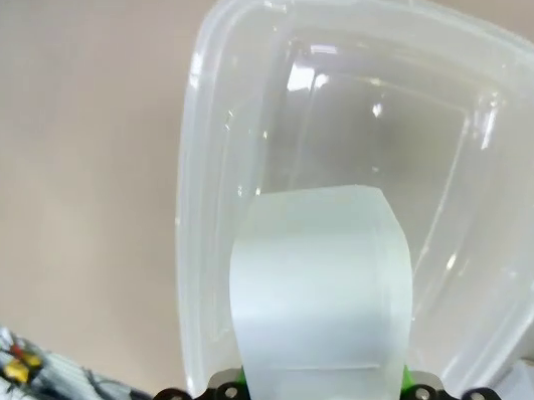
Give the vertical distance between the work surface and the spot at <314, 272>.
It's 192 millimetres up.
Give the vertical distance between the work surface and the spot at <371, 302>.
It's 194 millimetres up.
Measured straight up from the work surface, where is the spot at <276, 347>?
Its height is 198 millimetres.
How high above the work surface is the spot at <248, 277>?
Its height is 194 millimetres.
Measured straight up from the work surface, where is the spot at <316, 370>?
Its height is 198 millimetres.
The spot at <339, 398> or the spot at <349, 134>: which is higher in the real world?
The spot at <339, 398> is higher.
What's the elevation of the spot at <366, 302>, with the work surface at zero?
Its height is 194 millimetres.
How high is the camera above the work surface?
It's 261 millimetres up.
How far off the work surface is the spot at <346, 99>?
It's 0 millimetres up.
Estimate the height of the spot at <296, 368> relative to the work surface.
Its height is 199 millimetres.
